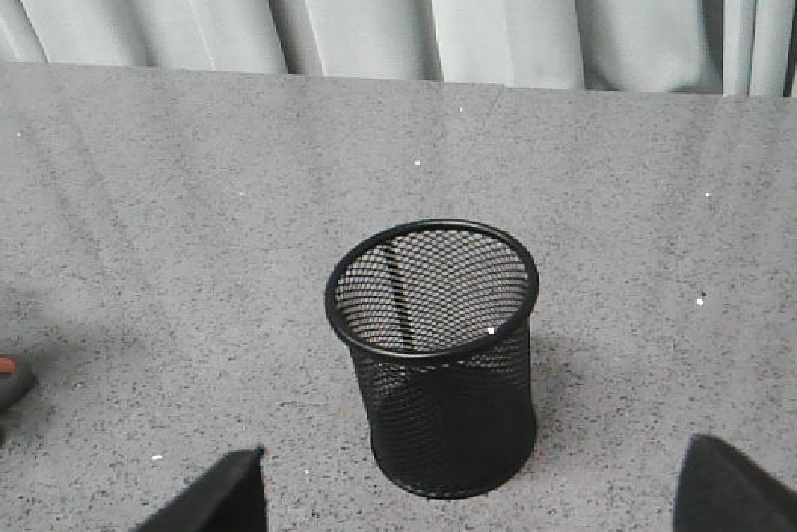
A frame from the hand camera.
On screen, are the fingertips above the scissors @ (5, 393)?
no

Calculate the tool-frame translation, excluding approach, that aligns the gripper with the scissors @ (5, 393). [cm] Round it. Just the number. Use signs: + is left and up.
(25, -12)

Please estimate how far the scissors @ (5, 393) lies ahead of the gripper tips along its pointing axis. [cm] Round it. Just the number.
26

